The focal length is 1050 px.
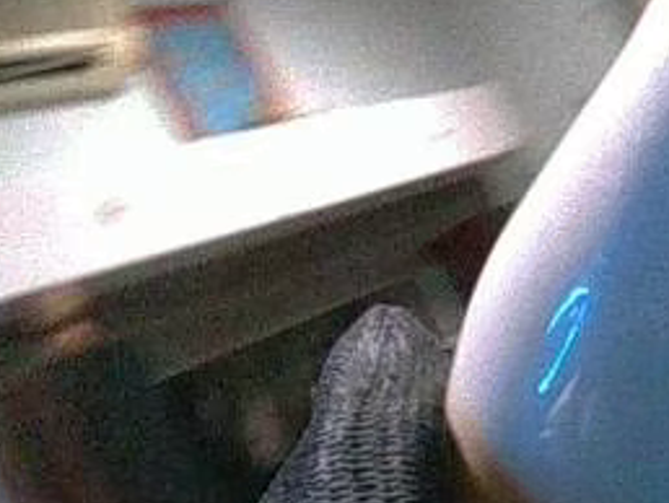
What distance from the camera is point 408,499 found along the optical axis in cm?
6.4

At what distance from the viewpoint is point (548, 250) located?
0.072m

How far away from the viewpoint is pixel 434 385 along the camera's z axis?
0.248 feet

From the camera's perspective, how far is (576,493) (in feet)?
0.230

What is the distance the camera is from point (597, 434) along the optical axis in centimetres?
6.9

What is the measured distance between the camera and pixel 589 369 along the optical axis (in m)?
0.069

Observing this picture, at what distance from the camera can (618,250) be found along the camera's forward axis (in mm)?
69
